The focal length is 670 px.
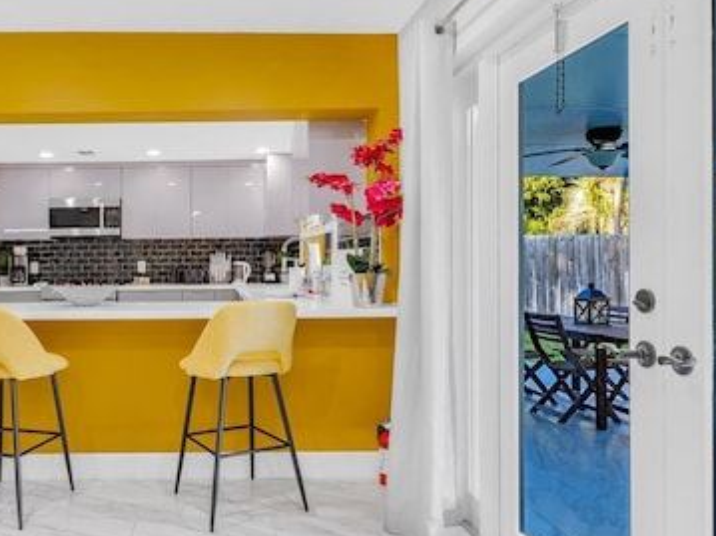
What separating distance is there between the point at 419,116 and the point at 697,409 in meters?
1.56

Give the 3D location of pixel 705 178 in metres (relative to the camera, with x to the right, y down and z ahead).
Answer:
(0.80, -0.21, 1.68)

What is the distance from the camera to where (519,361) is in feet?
8.61

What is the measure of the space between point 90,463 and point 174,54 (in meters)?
2.23

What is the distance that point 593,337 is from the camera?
2131mm

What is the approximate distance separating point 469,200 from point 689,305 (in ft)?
4.57

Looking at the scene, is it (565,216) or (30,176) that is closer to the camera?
(565,216)

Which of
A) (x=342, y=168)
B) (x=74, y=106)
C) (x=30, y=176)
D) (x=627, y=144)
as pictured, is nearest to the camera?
(x=627, y=144)

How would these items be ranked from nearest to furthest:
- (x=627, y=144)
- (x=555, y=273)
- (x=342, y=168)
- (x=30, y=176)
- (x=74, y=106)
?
(x=627, y=144), (x=555, y=273), (x=74, y=106), (x=342, y=168), (x=30, y=176)

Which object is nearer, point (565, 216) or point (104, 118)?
point (565, 216)

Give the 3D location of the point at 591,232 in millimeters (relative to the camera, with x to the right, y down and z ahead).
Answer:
(710, -111, 2173)

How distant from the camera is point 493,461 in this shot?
2785mm

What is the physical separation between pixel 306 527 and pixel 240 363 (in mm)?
780

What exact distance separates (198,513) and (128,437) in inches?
27.2

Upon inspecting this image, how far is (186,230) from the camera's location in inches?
273

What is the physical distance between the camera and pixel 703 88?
168 cm

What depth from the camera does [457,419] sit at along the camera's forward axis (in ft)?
10.1

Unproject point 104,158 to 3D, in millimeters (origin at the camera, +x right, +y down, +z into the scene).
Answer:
(-2611, -1131, 6643)

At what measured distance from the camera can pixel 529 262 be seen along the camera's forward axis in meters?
2.56

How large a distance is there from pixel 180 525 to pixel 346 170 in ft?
7.45

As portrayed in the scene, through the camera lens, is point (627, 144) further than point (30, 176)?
No

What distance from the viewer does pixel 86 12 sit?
311 cm

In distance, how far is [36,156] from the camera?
6.49 metres
